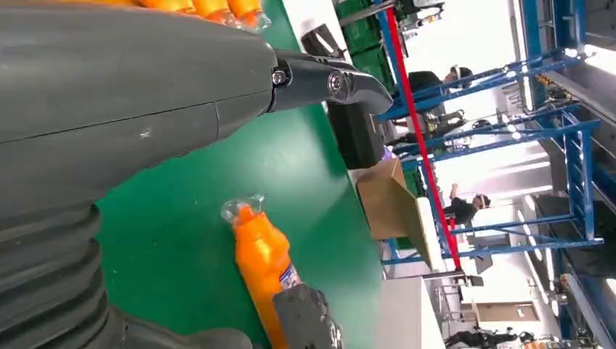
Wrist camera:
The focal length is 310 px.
Prompt: Tell me if the held bottle is nearer to the camera than 80 centimeters. Yes or no?
Response: yes

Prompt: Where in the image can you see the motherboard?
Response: I can't tell, because I don't see any motherboard.

Prompt: What's the distance to the point at 110,278 from the camera position?
Response: 30.4 centimeters

